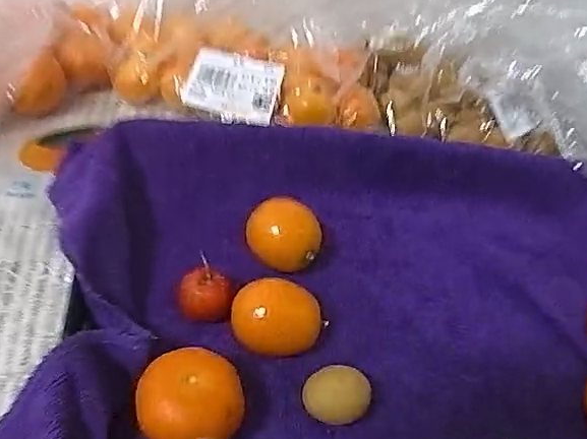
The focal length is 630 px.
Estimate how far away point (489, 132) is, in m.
0.37
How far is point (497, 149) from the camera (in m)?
0.34
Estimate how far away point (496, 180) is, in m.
0.35
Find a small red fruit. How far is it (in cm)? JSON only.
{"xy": [207, 291], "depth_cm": 25.3}
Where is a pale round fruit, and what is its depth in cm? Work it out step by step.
Position in the image: (336, 396)
Edges: (302, 395), (371, 395)
Size in pixels = 371 - 302 = 69 px
True size ≈ 2.6 cm
Depth = focal length · true size / size in pixels = 630 · 2.6 / 69 = 23.7 cm
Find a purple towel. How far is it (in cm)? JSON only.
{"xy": [455, 276], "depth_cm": 31.5}
